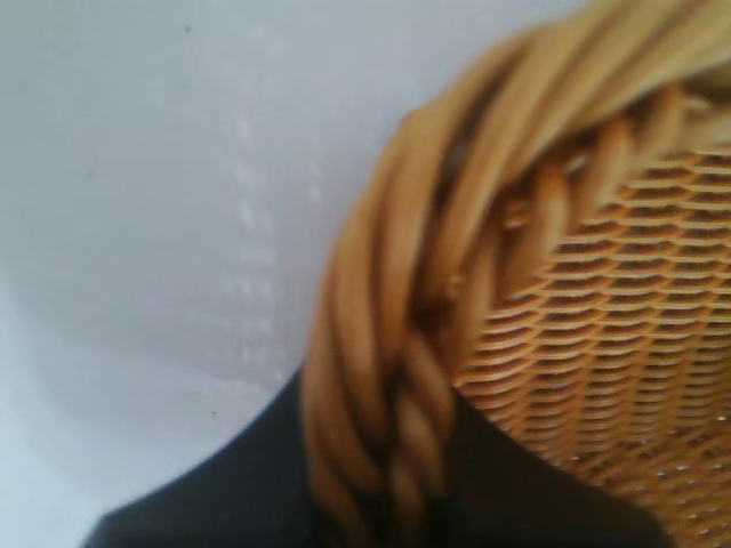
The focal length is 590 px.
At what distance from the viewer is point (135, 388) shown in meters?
0.168

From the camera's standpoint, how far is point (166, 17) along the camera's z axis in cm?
13.1

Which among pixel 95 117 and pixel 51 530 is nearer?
pixel 95 117

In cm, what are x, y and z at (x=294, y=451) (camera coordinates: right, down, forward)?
(-1.0, 2.5, 7.6)

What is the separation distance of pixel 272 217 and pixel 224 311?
0.031 metres

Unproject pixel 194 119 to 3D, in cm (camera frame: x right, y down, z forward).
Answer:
(-4.3, -3.3, 14.2)

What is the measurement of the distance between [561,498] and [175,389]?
0.135 m

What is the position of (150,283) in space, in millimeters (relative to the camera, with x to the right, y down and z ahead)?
(-59, 7, 156)

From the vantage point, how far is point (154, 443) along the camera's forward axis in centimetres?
17.8

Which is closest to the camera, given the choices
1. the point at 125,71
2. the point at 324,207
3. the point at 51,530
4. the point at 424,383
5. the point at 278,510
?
the point at 278,510

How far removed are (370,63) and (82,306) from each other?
0.317 ft

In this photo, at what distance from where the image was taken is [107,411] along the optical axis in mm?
169

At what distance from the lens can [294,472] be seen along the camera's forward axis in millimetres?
70

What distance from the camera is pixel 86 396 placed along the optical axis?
16.5cm

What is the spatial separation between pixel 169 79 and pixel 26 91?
3.0cm

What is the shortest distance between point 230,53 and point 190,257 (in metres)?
0.053

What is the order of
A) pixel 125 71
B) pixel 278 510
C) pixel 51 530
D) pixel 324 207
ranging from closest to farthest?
pixel 278 510
pixel 125 71
pixel 324 207
pixel 51 530

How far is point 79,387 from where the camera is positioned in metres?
0.163

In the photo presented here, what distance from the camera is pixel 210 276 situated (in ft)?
0.524

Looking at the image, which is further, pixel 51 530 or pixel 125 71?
pixel 51 530

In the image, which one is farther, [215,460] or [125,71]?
[125,71]

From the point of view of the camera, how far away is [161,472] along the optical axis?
183 mm
